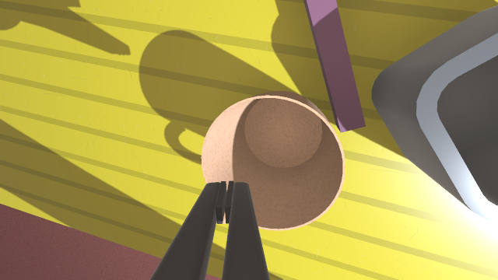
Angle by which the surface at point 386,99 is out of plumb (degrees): 0°
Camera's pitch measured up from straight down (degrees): 20°
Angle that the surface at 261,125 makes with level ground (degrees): 0°
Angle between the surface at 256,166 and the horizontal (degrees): 86°
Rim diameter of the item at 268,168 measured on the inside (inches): 2.9 inches
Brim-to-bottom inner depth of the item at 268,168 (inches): 3.3 inches
